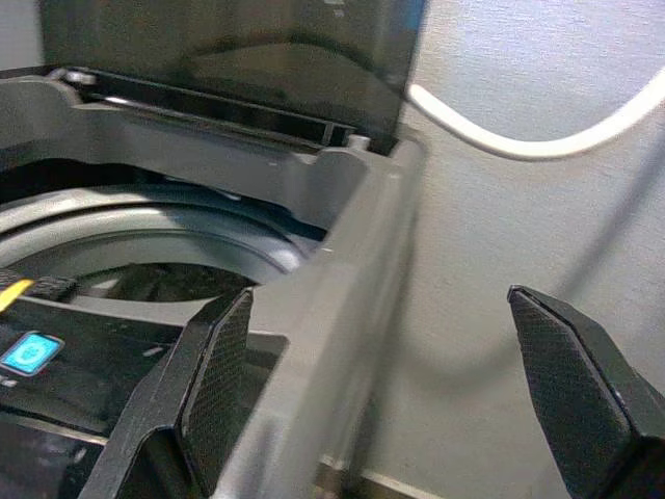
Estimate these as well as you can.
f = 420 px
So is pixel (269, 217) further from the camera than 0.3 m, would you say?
yes
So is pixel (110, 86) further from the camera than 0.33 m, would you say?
yes
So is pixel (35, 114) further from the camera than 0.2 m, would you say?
yes
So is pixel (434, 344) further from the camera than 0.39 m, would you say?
yes
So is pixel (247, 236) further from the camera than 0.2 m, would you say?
yes
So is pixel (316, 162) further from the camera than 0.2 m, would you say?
yes
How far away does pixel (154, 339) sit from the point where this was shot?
approx. 0.179 m
